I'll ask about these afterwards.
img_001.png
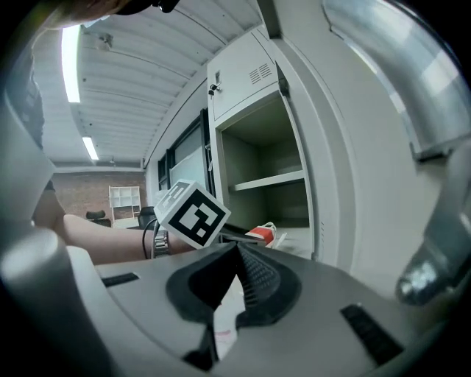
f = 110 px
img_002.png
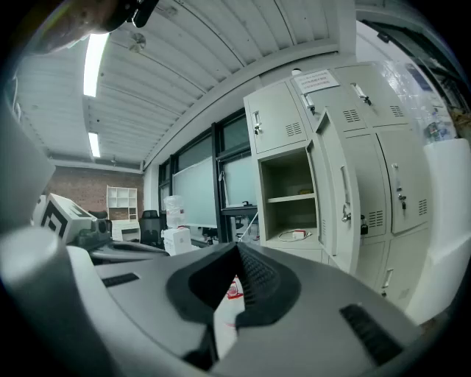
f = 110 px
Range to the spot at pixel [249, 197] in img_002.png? Roughly 145.0 centimetres
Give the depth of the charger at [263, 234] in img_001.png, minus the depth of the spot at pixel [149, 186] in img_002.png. -288.4 centimetres
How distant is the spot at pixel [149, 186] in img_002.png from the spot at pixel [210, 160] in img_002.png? Roughly 269.6 centimetres
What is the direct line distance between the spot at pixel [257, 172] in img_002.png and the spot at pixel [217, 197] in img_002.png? Roughly 116.0 centimetres
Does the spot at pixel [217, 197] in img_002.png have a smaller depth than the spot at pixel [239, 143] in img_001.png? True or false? False
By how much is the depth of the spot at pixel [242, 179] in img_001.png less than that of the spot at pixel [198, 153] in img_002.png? 175.9 centimetres
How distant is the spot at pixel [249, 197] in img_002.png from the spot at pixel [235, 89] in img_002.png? Roughly 156.8 centimetres
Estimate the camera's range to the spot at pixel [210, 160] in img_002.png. Roughly 194.0 centimetres
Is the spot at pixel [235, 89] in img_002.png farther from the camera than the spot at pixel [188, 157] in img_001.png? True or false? False
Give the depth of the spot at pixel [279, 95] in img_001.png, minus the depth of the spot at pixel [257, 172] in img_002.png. -33.3 centimetres
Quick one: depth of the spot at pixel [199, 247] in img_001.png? Roughly 11.8 centimetres
